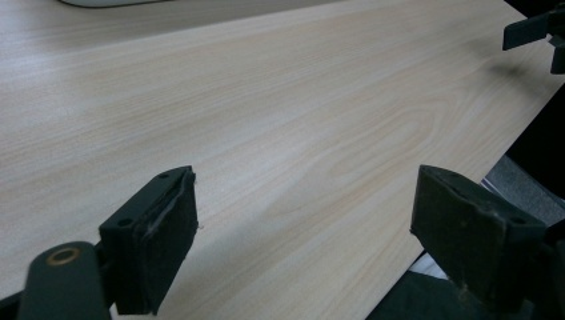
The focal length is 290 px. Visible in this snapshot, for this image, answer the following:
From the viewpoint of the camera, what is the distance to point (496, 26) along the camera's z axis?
1.395 ft

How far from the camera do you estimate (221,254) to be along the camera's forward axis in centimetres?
12.8

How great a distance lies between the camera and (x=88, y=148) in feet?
0.444

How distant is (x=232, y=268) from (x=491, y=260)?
0.096 metres

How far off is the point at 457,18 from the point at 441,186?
1.417 feet

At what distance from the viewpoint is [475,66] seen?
33.1cm

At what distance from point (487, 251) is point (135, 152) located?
0.144m

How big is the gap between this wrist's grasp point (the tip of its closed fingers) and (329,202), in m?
0.056

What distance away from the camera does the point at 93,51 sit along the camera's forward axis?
169 mm

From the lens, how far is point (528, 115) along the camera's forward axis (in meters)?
0.305

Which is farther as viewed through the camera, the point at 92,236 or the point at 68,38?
the point at 68,38

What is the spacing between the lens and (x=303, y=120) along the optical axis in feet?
0.631

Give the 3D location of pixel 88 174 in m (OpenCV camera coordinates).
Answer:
(-0.086, 0.007, 0.129)

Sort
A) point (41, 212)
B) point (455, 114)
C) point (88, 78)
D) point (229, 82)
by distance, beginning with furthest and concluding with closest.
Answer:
1. point (455, 114)
2. point (229, 82)
3. point (88, 78)
4. point (41, 212)

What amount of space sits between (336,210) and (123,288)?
0.119m

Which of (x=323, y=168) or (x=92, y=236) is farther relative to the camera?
(x=323, y=168)

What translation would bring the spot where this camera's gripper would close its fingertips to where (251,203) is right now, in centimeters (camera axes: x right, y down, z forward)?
(-2.6, 1.6, 3.4)

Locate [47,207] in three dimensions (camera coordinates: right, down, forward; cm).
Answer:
(-9.5, 1.9, 11.6)

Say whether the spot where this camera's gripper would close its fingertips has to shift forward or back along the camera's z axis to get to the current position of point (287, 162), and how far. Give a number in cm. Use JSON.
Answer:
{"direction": "forward", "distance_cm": 5.7}

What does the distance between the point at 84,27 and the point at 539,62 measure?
51.8cm

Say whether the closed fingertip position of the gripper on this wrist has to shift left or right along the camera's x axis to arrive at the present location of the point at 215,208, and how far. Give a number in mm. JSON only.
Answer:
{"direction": "left", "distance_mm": 42}

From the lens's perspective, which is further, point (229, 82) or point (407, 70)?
point (407, 70)

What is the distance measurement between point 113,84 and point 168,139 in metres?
0.047

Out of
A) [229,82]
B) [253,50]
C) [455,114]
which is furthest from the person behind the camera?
[455,114]

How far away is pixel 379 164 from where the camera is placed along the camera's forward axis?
0.193 metres

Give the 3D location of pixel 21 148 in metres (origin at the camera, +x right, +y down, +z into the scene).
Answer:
(-0.114, -0.005, 0.126)

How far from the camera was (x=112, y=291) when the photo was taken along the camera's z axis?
2.39 inches
